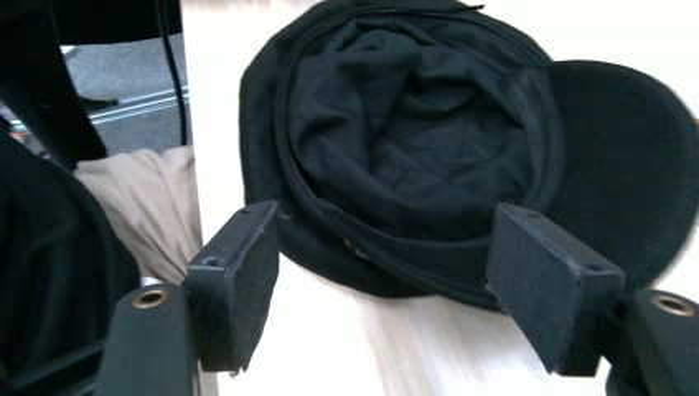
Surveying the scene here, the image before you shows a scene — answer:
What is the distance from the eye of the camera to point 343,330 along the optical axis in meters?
0.197

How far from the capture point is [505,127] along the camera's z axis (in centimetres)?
24.4

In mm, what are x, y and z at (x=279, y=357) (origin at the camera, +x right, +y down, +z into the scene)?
(-37, 85, 191)

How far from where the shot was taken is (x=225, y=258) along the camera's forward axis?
0.071m

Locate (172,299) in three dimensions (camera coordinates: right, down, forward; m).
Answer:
(-0.032, 0.018, 0.064)

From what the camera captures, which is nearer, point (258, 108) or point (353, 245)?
point (353, 245)

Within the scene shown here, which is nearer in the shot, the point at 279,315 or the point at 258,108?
the point at 279,315

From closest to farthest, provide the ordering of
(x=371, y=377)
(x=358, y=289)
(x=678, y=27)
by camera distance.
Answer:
(x=371, y=377) → (x=358, y=289) → (x=678, y=27)

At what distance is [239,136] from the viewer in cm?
23.2

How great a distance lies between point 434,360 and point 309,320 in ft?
0.231

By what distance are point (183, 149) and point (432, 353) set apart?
0.334 m

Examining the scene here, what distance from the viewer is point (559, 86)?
0.743 ft

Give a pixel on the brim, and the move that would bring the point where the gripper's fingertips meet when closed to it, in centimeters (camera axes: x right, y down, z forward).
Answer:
[627, 165], offset (13.1, -2.3, 6.6)

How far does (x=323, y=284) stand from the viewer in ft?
0.693

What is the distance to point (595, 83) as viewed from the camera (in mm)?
208

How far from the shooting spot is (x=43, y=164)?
1.060ft

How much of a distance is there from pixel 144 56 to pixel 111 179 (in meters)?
1.161

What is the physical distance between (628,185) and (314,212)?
15.7 cm
